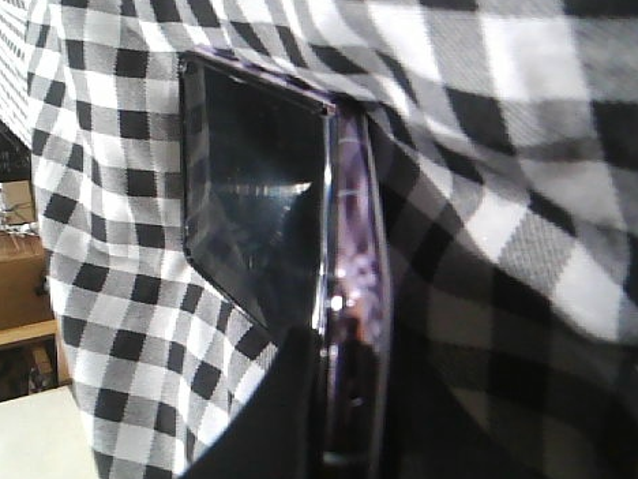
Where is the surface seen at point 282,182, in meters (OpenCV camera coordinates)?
(-0.008, -0.013, 0.150)

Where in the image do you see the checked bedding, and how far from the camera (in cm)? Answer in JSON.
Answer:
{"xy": [565, 109], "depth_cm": 7.5}

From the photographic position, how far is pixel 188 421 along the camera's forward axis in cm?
22.4

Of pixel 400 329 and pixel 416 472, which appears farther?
pixel 400 329

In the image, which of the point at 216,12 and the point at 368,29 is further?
the point at 216,12

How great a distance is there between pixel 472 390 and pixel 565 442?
0.69 inches

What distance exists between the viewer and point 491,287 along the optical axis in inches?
4.29

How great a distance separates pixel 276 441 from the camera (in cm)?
7.6

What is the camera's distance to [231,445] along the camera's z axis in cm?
7.5

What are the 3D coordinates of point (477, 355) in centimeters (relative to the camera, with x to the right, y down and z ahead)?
(2.7, 1.9, 11.3)

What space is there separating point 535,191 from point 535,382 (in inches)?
1.22

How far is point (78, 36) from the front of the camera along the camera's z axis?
21.9 cm

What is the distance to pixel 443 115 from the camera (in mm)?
96

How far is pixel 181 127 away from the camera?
191 mm

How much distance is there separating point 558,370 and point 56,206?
0.20m

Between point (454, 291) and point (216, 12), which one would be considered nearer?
point (454, 291)

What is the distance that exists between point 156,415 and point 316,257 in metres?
0.12

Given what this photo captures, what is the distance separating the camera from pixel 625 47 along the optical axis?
0.07 m

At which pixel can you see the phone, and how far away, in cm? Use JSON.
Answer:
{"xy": [258, 212], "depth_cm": 16.2}
